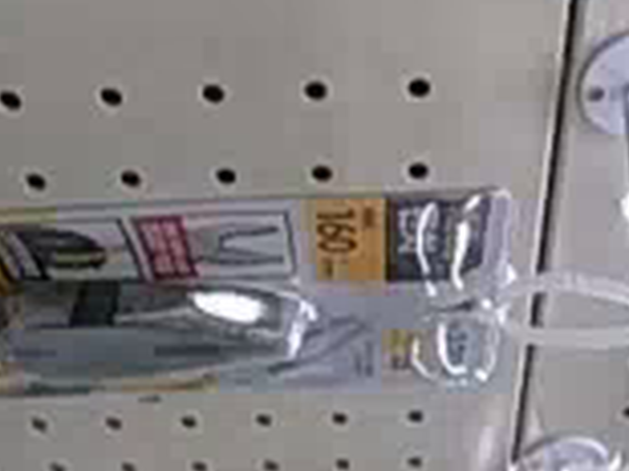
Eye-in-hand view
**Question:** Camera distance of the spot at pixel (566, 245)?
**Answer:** 27.4 cm

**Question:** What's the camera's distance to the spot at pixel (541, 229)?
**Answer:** 27.2 cm

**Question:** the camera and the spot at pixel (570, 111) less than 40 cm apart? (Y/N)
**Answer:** Y

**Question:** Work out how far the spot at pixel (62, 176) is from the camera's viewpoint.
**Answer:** 27.1 cm

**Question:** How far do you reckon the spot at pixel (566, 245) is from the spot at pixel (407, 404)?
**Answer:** 9.7 cm

